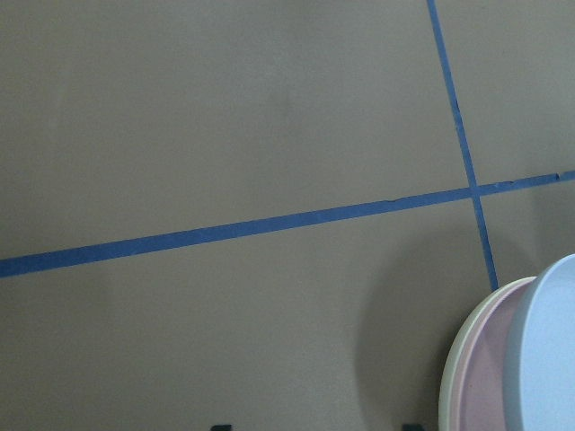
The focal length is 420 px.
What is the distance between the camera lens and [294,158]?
12.36 inches

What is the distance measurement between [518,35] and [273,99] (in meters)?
0.305

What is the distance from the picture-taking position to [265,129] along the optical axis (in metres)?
0.307

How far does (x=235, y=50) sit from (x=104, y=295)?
192 mm

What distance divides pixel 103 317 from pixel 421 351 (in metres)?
0.240

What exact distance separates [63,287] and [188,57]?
6.72 inches

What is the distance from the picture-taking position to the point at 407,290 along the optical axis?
33.9cm

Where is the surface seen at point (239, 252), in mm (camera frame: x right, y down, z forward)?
(-33, 24, 287)

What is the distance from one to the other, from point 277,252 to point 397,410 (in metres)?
0.155

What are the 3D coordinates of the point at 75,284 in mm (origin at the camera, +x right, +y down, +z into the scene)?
(-125, 39, 244)

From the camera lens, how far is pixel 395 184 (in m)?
0.349

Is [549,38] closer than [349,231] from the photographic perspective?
No

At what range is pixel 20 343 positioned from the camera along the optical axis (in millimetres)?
230

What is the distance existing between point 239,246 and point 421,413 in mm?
198

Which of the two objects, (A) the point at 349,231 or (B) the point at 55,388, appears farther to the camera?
(A) the point at 349,231

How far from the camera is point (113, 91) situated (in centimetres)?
26.7

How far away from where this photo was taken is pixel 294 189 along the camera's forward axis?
31.1 centimetres

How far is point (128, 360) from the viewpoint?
25.0cm

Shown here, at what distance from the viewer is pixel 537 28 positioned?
1.501ft

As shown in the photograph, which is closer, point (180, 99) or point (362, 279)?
point (180, 99)

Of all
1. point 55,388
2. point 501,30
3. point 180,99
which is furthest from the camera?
point 501,30

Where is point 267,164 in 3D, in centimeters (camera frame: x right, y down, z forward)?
(-1.5, -3.9, 30.4)

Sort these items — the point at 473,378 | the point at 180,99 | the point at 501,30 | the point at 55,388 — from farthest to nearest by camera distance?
the point at 501,30, the point at 473,378, the point at 180,99, the point at 55,388
